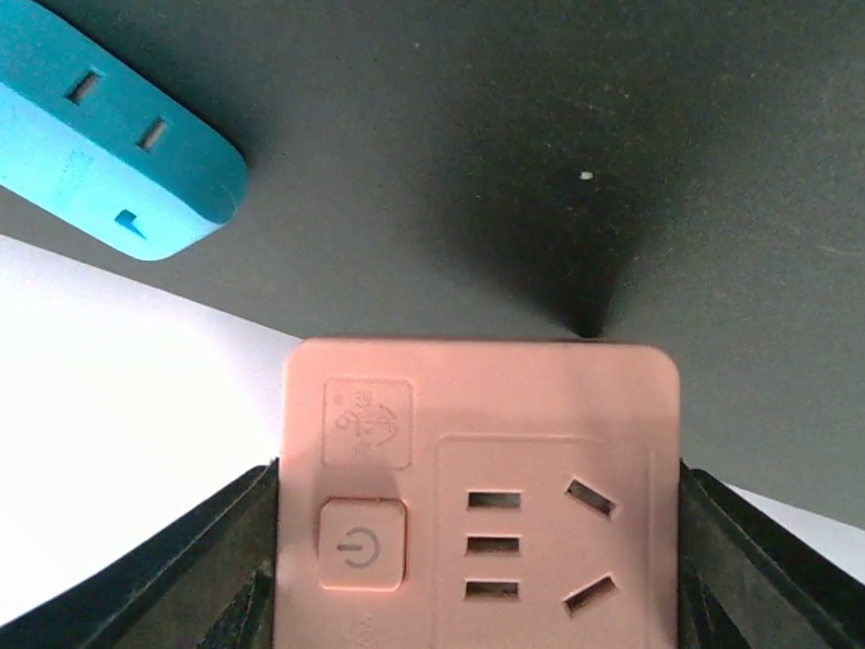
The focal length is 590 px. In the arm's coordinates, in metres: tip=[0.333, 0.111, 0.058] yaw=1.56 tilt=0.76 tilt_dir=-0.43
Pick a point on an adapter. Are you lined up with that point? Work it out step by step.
Adapter: pixel (479, 491)
Going straight down, the gripper lands at: (476, 490)
Offset right in the image ≈ 0.001 m
Offset up in the image ≈ 0.010 m
Image right, in the arm's axes = (cos(yaw), sin(yaw)) = (cos(1.56), sin(1.56)) = (0.011, 1.000)
Image up, in the arm's axes = (-sin(yaw), cos(yaw)) = (-1.000, 0.011)
Move = offset right × image right + offset up × image up = 0.001 × (0.011, 1.000) + 0.010 × (-1.000, 0.011) = (-0.010, 0.001) m
New position = tip + move = (0.333, 0.111) + (-0.010, 0.001) = (0.323, 0.112) m
Length of the move = √((-0.010)² + 0.001²) = 0.010 m
Lined up (within 0.02 m)? 0.010 < 0.02, so yes
